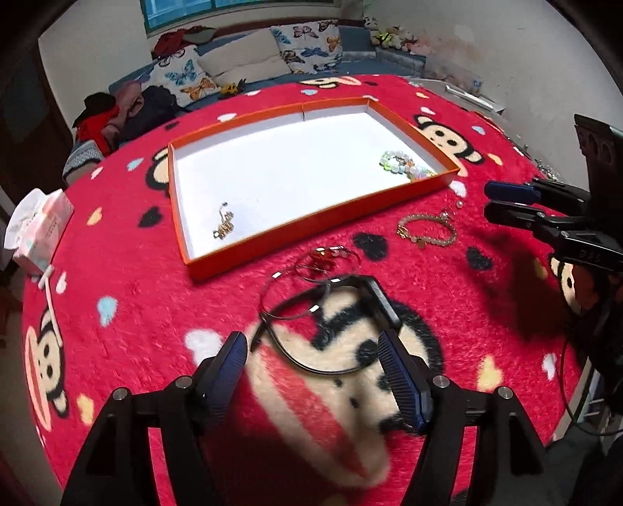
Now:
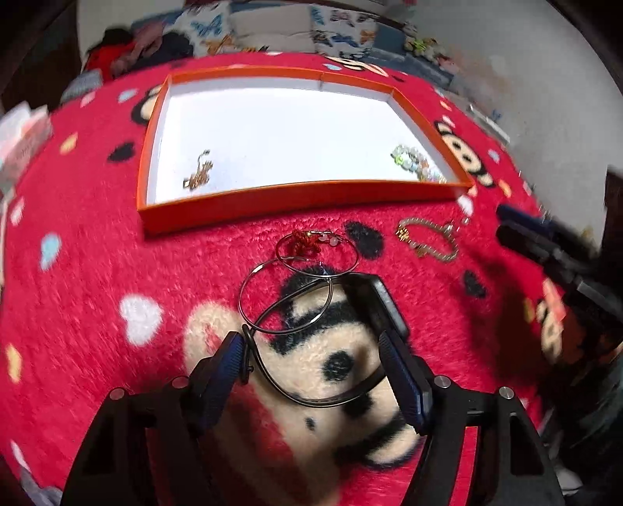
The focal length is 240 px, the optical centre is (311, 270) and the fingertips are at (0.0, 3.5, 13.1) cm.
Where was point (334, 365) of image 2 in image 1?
[364, 351]
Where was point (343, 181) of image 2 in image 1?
[343, 203]
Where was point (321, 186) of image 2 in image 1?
[326, 212]
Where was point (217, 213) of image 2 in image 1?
[248, 253]
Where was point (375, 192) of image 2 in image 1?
[372, 203]
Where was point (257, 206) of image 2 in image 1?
[278, 240]
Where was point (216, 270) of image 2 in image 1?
[257, 297]
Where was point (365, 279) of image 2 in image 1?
[362, 281]
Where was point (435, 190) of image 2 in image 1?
[425, 185]
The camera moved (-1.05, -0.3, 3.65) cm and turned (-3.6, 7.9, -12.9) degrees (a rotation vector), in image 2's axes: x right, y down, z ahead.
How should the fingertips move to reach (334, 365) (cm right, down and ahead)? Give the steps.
Same point in image 1: (364, 351)
Lens distortion: small
With the camera's turn undone = (364, 351) rotated by (3.6, -7.9, 12.9) degrees = (313, 339)
Parallax in y = 339 - 365 = -26 px
Pixels from centre = 339 - 270 = 69 px
Depth = (focal length * move down - pixels from centre * move ahead) / parallax = (240 * (-0.3) - 69 * 3.65) / (-26) = (-72 - 251.85) / (-26) = -323.85 / (-26) = 12.5 cm
Right of the camera ≈ 1.3 cm
Down from the camera ≈ 5.2 cm
From the fingertips = (right, down, depth) - fingertips = (1.3, 5.2, 12.5) - (0.0, 3.5, 13.1) = (1.3, 1.7, -0.6) cm
Between the fingers? maybe
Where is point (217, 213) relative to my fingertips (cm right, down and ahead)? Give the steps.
Same point in image 1: (248, 253)
Lens distortion: small
With the camera's turn undone = (248, 253) rotated by (3.6, -7.9, 12.9) degrees = (218, 218)
Parallax in y = 218 - 213 = 5 px, too small to triangulate
Depth ≈ 13.3 cm
Right of the camera ≈ -5.7 cm
Down from the camera ≈ -3.4 cm
From the fingertips = (right, down, depth) - fingertips = (-5.7, -3.4, 13.3) - (0.0, 3.5, 13.1) = (-5.7, -6.9, 0.2) cm
Between the fingers? no
